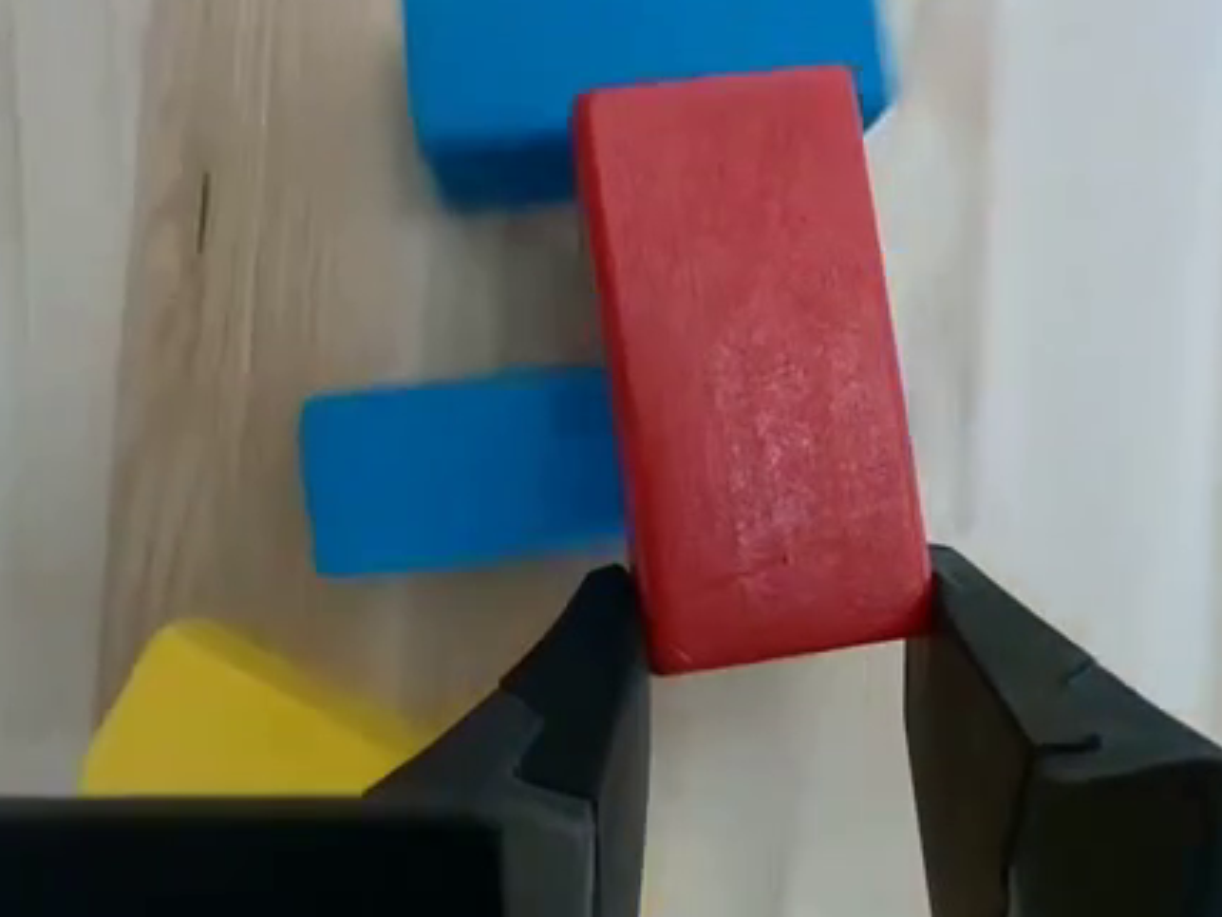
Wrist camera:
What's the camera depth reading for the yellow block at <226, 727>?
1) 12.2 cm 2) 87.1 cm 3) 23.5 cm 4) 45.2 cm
1) 12.2 cm
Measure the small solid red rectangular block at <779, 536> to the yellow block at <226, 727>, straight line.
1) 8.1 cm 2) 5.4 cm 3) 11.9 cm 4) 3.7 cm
1) 8.1 cm
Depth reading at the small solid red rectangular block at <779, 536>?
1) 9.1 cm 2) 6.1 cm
1) 9.1 cm
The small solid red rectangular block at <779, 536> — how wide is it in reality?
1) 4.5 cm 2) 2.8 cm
2) 2.8 cm
